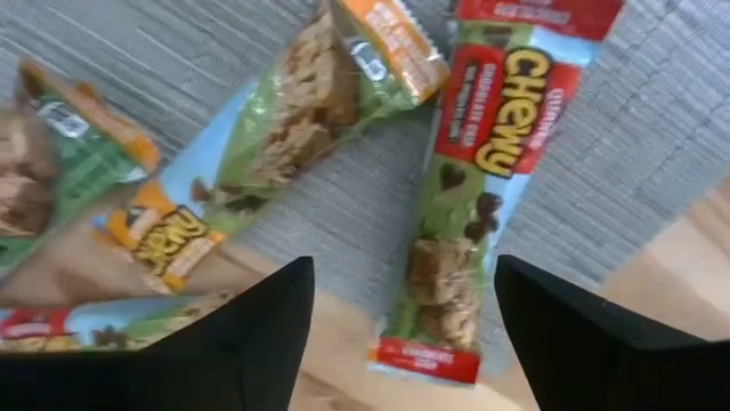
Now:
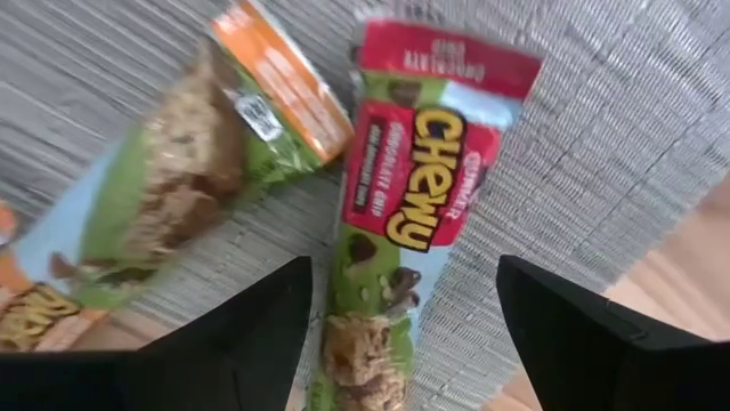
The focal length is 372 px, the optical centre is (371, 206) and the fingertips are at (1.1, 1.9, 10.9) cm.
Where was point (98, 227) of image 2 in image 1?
[232, 156]
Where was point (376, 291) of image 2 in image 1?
[463, 214]
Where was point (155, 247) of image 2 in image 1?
[275, 176]
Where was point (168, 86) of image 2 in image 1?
[289, 35]
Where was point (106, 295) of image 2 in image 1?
[230, 219]
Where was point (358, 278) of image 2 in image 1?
[447, 203]
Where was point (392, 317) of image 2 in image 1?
[476, 239]
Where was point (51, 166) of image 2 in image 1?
[181, 110]
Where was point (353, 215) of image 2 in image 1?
[446, 146]
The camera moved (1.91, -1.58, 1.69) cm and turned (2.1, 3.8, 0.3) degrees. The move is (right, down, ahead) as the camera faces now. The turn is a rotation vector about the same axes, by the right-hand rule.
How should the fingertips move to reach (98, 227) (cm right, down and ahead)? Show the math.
In image 1: (232, 156)
Lens distortion: small
Corrected for the turn = (232, 156) rotated by (-2.1, -3.8, -0.3) degrees = (204, 169)
Shift in x = 204 - 98 = 106 px
Pixels from centre = 204 - 371 = -167 px
Depth = (focal length * move right - pixels from centre * move ahead) / shift = (372 * 1.91 - (-167) * 1.69) / 106 = (710.52 - (-282.23)) / 106 = 992.75 / 106 = 9.4 cm
Right of the camera = (x - centre x) * depth / focal length = (98 - 371) * 9.4 / 372 = -6.9 cm
Down from the camera = (y - centre y) * depth / focal length = (227 - 206) * 9.4 / 372 = 0.5 cm
Offset = (right, down, depth) - fingertips = (-6.9, 0.5, 9.4) - (1.1, 1.9, 10.9) = (-8.0, -1.4, -1.5) cm
Between the fingers? no
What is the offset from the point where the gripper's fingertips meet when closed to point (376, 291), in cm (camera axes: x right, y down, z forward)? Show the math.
In image 1: (463, 214)
Lens distortion: small
Corrected for the turn = (463, 214) rotated by (-2.1, -3.8, -0.3) degrees = (437, 227)
Shift in y = 227 - 291 = -64 px
Pixels from centre = 227 - 206 = 21 px
Depth = (focal length * move down - pixels from centre * move ahead) / shift = (372 * (-1.58) - 21 * 1.69) / (-64) = (-587.76 - 35.49) / (-64) = -623.25 / (-64) = 9.7 cm
Right of the camera = (x - centre x) * depth / focal length = (376 - 371) * 9.7 / 372 = 0.1 cm
Down from the camera = (y - centre y) * depth / focal length = (291 - 206) * 9.7 / 372 = 2.2 cm
Offset = (right, down, depth) - fingertips = (0.1, 2.2, 9.7) - (1.1, 1.9, 10.9) = (-1.0, 0.3, -1.2) cm
Between the fingers? yes
